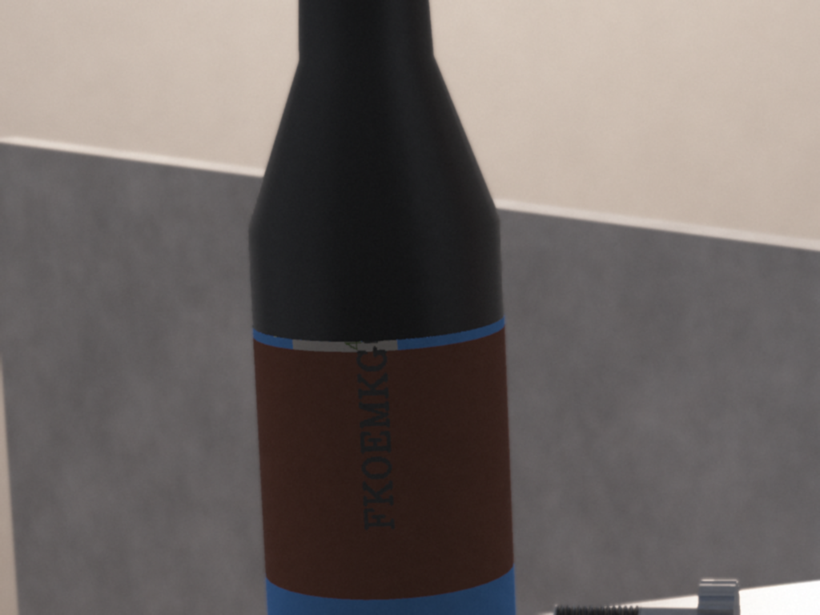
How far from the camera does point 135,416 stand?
163.6 centimetres

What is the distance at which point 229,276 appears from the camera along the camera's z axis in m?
1.530

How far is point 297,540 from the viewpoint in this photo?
2.166 ft

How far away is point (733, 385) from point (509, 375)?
15.9 cm

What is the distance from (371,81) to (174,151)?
9.516 ft

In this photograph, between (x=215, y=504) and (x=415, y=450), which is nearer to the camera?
(x=415, y=450)

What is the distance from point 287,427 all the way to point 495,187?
295.8cm

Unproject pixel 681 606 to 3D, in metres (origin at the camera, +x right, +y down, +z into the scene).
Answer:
(0.074, 0.082, 0.775)

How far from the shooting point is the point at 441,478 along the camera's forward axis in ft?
2.141

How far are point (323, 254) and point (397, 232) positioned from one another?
0.058ft

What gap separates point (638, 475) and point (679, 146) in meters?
2.404

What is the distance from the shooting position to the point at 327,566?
2.153ft

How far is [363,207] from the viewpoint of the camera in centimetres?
64.2

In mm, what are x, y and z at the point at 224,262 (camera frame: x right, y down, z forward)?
(-100, -24, 1532)

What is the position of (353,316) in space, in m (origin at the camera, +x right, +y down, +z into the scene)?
(-0.013, 0.002, 0.643)

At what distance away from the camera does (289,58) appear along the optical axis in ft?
11.602

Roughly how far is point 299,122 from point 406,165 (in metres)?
0.028

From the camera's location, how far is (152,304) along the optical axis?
5.258ft

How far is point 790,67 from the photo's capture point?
143.60 inches

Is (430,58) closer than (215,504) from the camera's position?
Yes
